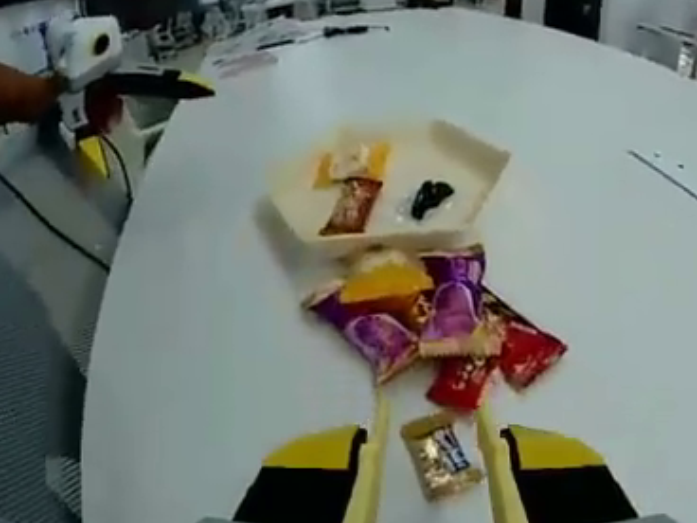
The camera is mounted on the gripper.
Query: Which is the more faraway one, the spot at x=495, y=65 or the spot at x=368, y=40?
Result: the spot at x=368, y=40
Query: What's the camera's distance to the spot at x=447, y=427?
Result: about 186 mm
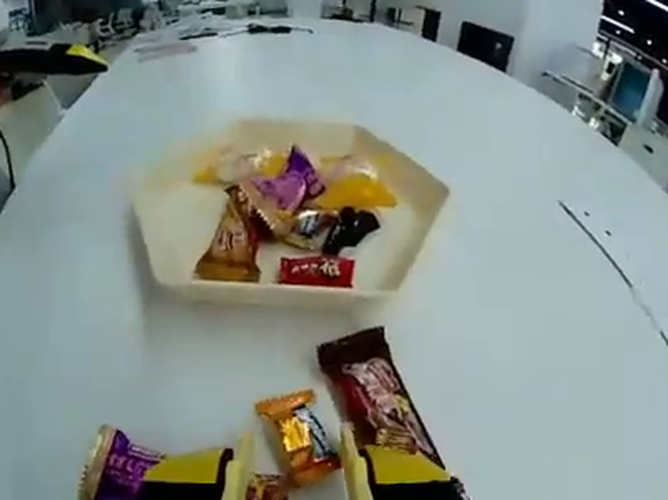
Query: Which is the more faraway one, the spot at x=223, y=386 or the spot at x=263, y=24?
Result: the spot at x=263, y=24
Query: What's the camera's distance to the spot at x=356, y=299?
Result: about 167 mm
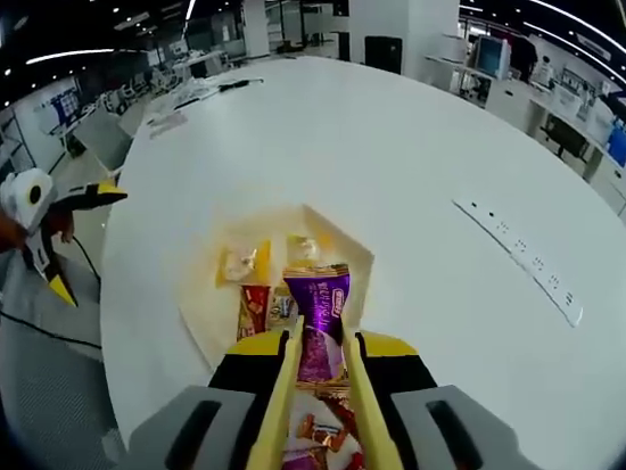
Query: Which is the more faraway one, the spot at x=188, y=183 or the spot at x=395, y=271?
Result: the spot at x=188, y=183
Query: What's the camera's distance to the spot at x=479, y=206?
Result: about 327 mm
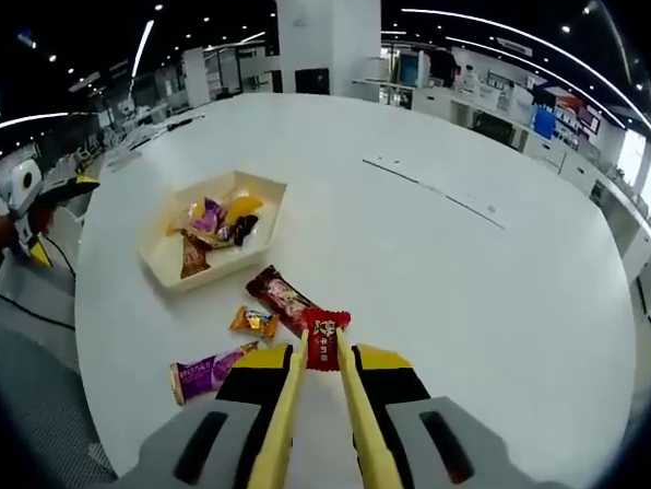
Query: Which is the more faraway one, the spot at x=329, y=326 or the spot at x=187, y=235?
Result: the spot at x=187, y=235
Query: What's the camera's distance to the spot at x=457, y=256?
Result: about 246 mm
